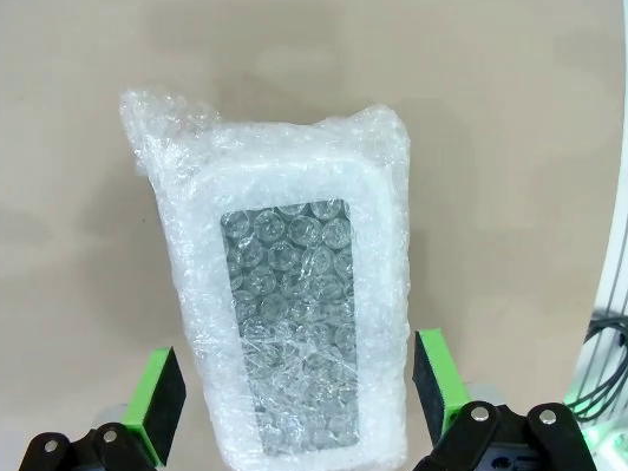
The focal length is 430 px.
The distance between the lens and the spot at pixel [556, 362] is 241 millimetres.
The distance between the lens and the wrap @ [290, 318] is 143 millimetres.
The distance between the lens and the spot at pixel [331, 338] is 146 millimetres.
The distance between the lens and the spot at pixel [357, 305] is 142 millimetres.
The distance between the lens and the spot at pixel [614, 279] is 390 millimetres.
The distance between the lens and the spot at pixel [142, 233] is 184 millimetres.
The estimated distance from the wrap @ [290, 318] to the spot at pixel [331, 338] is 16 millimetres.
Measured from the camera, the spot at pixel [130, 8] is 153 millimetres away.
